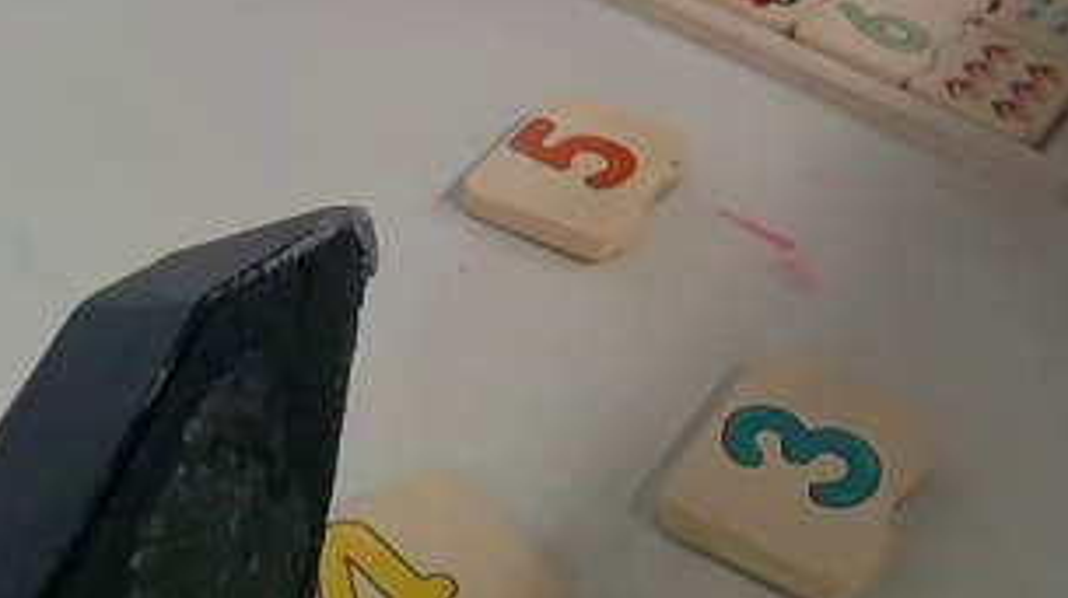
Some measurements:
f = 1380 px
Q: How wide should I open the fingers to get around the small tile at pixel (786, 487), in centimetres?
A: 2.7 centimetres.
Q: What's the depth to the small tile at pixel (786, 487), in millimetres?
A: 174 millimetres.
